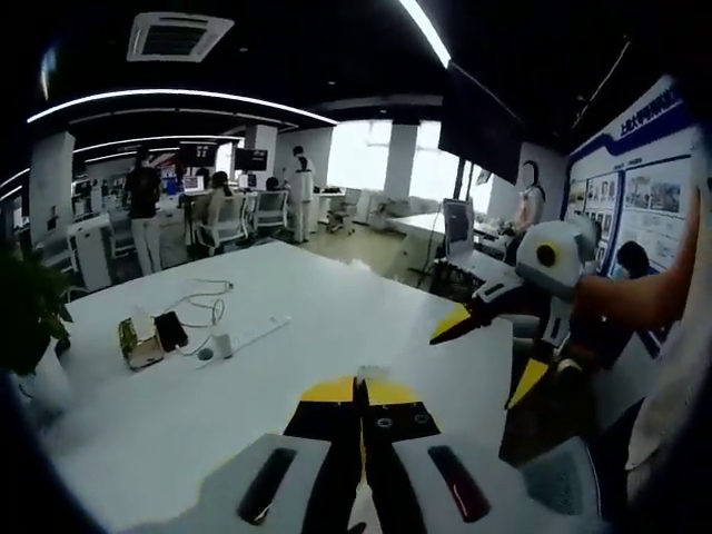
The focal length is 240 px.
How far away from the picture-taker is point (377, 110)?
440.1 centimetres

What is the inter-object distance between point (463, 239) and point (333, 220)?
407.7 cm

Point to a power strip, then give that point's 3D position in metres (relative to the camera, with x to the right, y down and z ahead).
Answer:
[250,332], at (-0.275, 0.163, 0.528)

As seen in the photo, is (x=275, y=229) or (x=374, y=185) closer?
(x=275, y=229)

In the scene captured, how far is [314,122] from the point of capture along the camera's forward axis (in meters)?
5.484

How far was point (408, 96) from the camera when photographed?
337.5 cm

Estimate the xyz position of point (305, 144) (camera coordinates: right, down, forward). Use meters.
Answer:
(-1.547, -3.438, 5.824)

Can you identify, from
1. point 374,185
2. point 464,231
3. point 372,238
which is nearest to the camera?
point 464,231

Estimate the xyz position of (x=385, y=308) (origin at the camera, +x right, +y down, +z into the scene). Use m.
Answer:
(0.077, 0.129, 0.721)

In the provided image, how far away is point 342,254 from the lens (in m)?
3.509

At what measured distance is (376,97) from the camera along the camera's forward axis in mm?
3671

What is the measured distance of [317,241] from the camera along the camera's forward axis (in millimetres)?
3995

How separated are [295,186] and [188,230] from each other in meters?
1.763

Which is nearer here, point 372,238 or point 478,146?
point 478,146

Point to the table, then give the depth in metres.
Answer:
(334,310), 0.678 metres

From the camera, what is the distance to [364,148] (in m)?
5.068

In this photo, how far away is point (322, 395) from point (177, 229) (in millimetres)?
3259

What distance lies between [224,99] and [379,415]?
5662 millimetres

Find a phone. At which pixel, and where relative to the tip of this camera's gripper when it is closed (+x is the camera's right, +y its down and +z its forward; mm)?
(171, 330), offset (-471, 110, 309)

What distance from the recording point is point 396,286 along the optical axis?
34.87 inches
